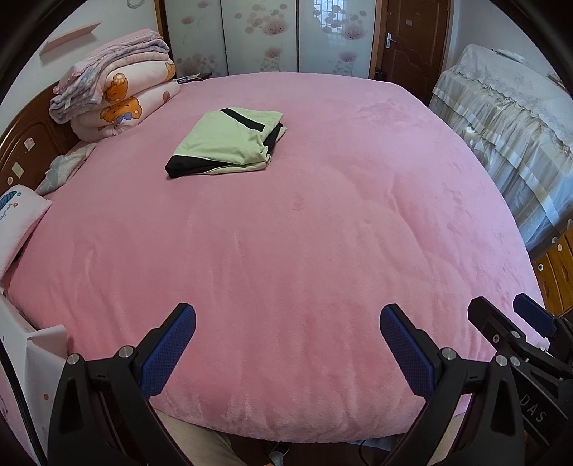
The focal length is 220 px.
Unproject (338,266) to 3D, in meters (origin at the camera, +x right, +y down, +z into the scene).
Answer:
(0.084, 0.037, 0.343)

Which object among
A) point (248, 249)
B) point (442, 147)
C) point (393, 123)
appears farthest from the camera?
point (393, 123)

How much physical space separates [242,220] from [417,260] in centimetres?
32.9

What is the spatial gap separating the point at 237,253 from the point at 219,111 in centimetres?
55.2

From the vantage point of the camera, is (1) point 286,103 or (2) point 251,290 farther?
(1) point 286,103

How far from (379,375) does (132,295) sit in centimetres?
40.7

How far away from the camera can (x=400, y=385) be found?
0.764 feet

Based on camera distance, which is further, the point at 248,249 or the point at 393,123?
the point at 393,123

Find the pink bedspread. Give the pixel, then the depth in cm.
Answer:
(304, 232), 38.2 cm

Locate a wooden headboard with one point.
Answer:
(24, 143)

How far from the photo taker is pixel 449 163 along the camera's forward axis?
0.510 m

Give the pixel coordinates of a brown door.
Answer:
[408,39]

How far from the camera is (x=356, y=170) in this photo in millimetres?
486

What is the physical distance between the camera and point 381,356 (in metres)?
0.259

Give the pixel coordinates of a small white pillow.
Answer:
(17, 222)

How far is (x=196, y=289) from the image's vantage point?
326 mm

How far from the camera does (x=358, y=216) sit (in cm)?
40.3

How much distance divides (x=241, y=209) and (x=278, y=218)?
7.7cm

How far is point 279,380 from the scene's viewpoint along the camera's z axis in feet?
0.819

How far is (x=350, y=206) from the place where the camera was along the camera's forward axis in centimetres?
41.8

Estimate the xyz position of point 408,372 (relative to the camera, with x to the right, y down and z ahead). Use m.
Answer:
(0.053, 0.056, 0.072)
